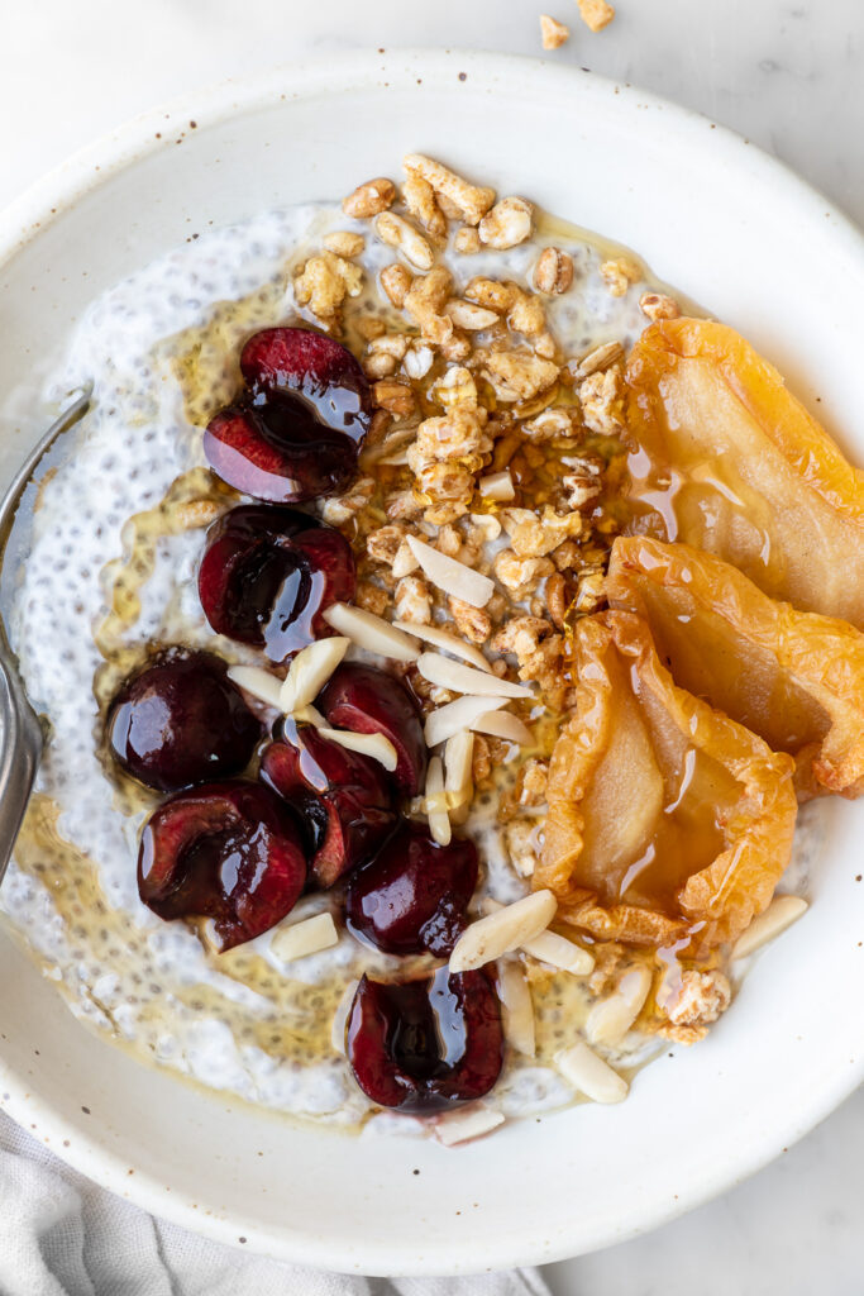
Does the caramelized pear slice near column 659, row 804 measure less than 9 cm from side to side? Yes.
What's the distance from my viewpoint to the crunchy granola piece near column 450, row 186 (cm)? 23.8 cm or so.
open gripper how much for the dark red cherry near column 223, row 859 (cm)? The dark red cherry near column 223, row 859: about 2.4 cm.
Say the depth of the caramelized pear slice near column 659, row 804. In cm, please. That's 24.0 cm.
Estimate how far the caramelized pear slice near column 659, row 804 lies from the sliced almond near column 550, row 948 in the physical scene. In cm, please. 2.7 cm or so.
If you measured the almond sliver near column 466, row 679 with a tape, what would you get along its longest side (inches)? Somewhere around 0.7 in.
